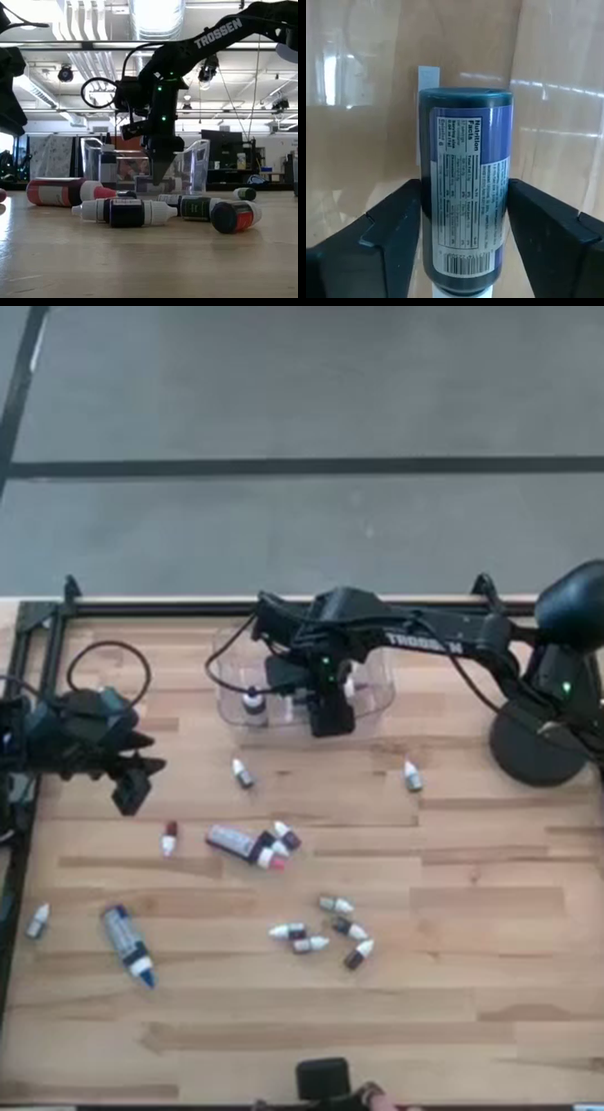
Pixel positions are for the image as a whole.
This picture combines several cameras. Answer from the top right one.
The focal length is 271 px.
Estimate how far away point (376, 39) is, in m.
0.107
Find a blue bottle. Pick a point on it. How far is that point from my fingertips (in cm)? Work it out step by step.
Where the fingertips would meet: pixel (470, 194), depth ≈ 10.9 cm
Blue bottle: pixel (465, 190), depth ≈ 8.6 cm
Ahead = object depth - fingertip depth = 8.6 - 10.9 = -2.3 cm
Right of the fingertips ≈ -0.4 cm
Down from the fingertips ≈ -0.5 cm
Straight-line distance = sqrt(ahead^2 + right^2 + down^2) = sqrt((-2.3)^2 + (-0.4)^2 + (-0.5)^2) = 2.4 cm
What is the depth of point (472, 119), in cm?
8.1
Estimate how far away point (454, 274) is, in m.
0.093
